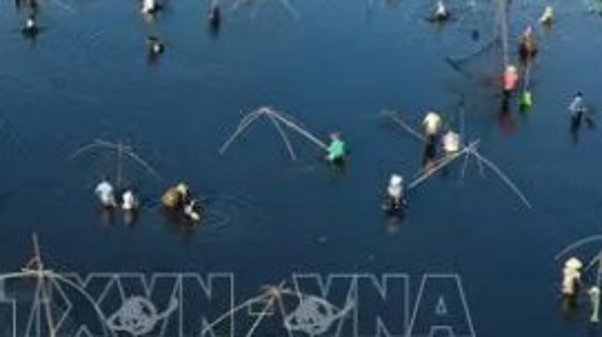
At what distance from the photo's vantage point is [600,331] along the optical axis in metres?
27.0

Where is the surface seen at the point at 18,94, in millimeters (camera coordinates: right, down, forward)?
(-10302, -2702, 39317)

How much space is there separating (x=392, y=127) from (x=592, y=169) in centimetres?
652

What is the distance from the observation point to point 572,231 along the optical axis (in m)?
30.8

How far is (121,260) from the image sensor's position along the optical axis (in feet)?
94.8

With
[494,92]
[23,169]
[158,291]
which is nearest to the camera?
[158,291]

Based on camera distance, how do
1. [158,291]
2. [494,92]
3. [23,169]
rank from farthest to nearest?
[494,92] → [23,169] → [158,291]

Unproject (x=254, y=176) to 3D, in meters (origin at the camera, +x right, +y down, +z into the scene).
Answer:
(-1.43, 0.23, 33.48)

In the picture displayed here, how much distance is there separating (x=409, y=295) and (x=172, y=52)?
63.3 feet

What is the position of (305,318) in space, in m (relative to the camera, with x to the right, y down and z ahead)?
(0.09, 3.60, 26.77)

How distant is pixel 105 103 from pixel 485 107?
13.3 m

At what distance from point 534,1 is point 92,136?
23932mm

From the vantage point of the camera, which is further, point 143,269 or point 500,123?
point 500,123

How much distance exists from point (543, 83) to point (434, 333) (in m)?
17.0

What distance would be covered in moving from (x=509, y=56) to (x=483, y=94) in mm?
4064

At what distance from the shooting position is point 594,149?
1403 inches

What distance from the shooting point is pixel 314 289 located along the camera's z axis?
91.9ft

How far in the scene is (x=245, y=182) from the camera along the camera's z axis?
33.0 m

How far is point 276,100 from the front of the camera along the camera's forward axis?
38757 millimetres

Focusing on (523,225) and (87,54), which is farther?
(87,54)

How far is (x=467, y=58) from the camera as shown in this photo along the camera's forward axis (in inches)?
1696

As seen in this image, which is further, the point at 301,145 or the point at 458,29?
the point at 458,29

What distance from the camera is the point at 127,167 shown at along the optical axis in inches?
1325
